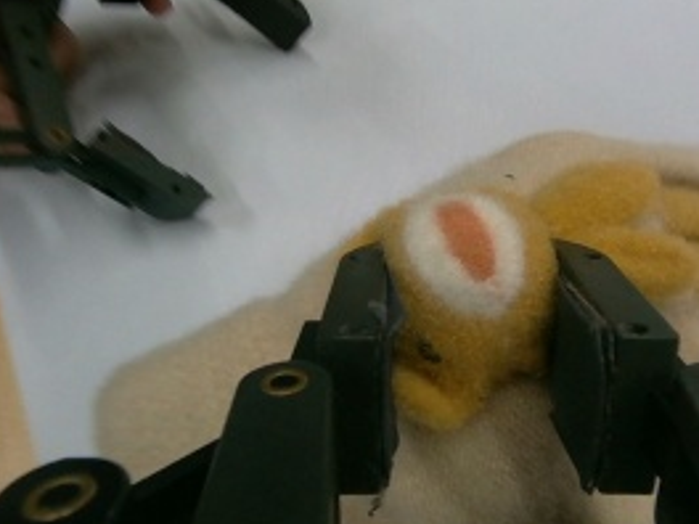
### For my depth test, please say which of the woolly glove at (655,258) and the spot at pixel (72,268) is the farther object.
the spot at pixel (72,268)

### For my depth test, please say which of the spot at pixel (1,284) and the spot at pixel (538,1) is the farther object.
the spot at pixel (538,1)

### For my depth test, please say which of the spot at pixel (525,19) and the spot at pixel (199,340) is the farther object.
the spot at pixel (525,19)

### For my depth test, please say which of the spot at pixel (520,385) and the spot at pixel (668,72) is the farther object.
the spot at pixel (668,72)

